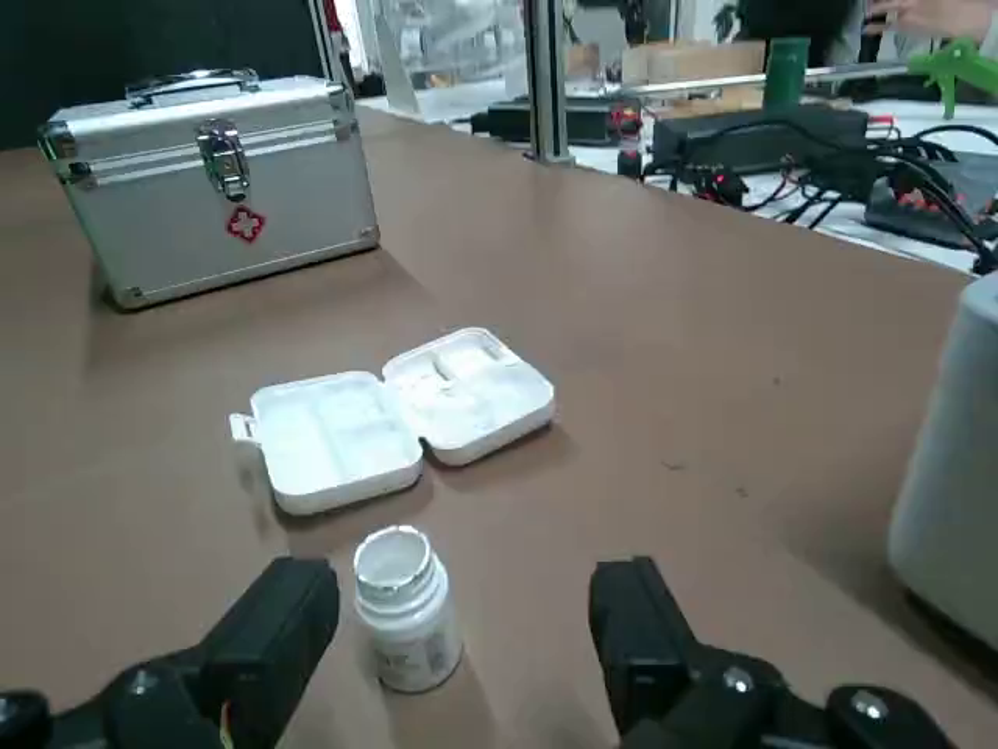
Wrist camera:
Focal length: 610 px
When sorting by increasing size, is it an error if the bottle @ (403, 601) comes earlier than the metal case @ (215, 178)? -> No
Would making a life-size cutout of the bottle @ (403, 601) as large as the metal case @ (215, 178) really is require scaling it down? -> No
